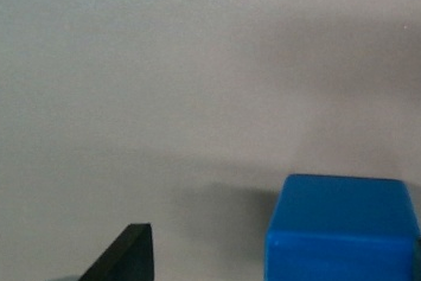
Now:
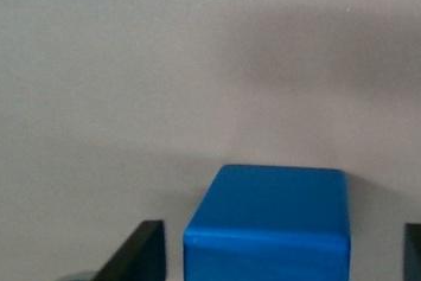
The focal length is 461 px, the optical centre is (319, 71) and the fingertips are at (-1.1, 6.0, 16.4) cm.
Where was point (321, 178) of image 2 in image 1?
[386, 187]
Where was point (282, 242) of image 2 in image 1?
[357, 247]
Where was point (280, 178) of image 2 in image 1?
[346, 187]
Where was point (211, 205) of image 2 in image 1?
[285, 211]
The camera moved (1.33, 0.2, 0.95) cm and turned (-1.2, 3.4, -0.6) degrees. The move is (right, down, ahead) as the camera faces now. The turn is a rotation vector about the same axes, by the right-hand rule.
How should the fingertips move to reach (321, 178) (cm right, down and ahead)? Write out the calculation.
Same point in image 1: (386, 187)
Lens distortion: small
Without the rotation = (386, 187) rotated by (1.2, -3.4, 0.6) degrees = (357, 177)
Parallax in x = 357 - 321 = 36 px
Pixels from centre = 357 - 319 = 38 px
Depth = (focal length * move right - pixels from centre * move ahead) / parallax = (461 * 1.33 - 38 * 0.95) / 36 = (613.13 - 36.1) / 36 = 577.03 / 36 = 16.0 cm
Right of the camera = (x - centre x) * depth / focal length = (321 - 319) * 16.0 / 461 = 0.1 cm
Down from the camera = (y - centre y) * depth / focal length = (178 - 71) * 16.0 / 461 = 3.7 cm
Offset = (right, down, depth) - fingertips = (0.1, 3.7, 16.0) - (-1.1, 6.0, 16.4) = (1.2, -2.3, -0.4) cm
Between the fingers? no
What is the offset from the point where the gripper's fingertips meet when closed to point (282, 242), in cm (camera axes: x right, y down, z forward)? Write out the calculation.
Same point in image 1: (357, 247)
Lens distortion: small
Without the rotation = (357, 247) rotated by (1.2, -3.4, 0.6) degrees = (328, 236)
Parallax in x = 328 - 282 = 46 px
Pixels from centre = 328 - 319 = 9 px
Depth = (focal length * move right - pixels from centre * move ahead) / parallax = (461 * 1.33 - 9 * 0.95) / 46 = (613.13 - 8.55) / 46 = 604.58 / 46 = 13.1 cm
Right of the camera = (x - centre x) * depth / focal length = (282 - 319) * 13.1 / 461 = -1.1 cm
Down from the camera = (y - centre y) * depth / focal length = (242 - 71) * 13.1 / 461 = 4.9 cm
Offset = (right, down, depth) - fingertips = (-1.1, 4.9, 13.1) - (-1.1, 6.0, 16.4) = (0.0, -1.1, -3.3) cm
Between the fingers? maybe
